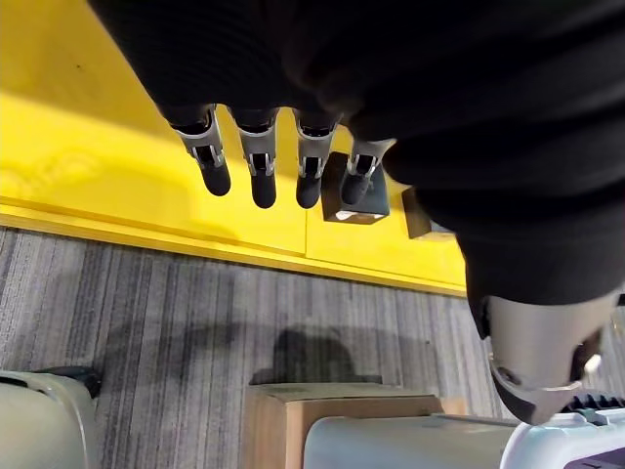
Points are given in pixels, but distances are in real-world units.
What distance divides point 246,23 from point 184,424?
1.993 feet

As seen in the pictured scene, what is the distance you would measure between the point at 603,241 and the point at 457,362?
921 mm

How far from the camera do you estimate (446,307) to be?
890 mm

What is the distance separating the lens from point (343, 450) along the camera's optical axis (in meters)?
0.346

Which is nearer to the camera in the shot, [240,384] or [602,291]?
[602,291]

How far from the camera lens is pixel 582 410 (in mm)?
216

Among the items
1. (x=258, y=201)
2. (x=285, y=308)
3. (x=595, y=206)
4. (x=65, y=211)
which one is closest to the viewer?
(x=595, y=206)

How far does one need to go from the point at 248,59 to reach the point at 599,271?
0.331 ft

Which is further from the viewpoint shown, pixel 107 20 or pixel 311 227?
pixel 311 227

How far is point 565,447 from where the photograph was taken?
0.168 m

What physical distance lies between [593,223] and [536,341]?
50 mm

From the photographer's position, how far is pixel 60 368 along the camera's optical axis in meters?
0.438

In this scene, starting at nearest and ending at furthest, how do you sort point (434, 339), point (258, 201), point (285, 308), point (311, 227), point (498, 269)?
point (498, 269)
point (258, 201)
point (311, 227)
point (285, 308)
point (434, 339)

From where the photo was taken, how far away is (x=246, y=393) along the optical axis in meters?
0.564

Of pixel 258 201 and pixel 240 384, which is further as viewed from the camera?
pixel 240 384

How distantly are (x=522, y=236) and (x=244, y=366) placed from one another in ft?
1.949

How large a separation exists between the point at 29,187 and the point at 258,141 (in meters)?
0.327

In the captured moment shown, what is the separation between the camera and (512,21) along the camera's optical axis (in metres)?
0.042

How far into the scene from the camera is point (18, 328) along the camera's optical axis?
1.417 ft

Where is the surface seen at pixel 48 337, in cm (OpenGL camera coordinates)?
(-41.3, -14.1, -44.6)

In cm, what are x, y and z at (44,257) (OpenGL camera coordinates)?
(-43.8, -2.1, -46.7)

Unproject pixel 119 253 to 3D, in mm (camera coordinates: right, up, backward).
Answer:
(-352, -16, -517)

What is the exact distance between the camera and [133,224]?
360mm
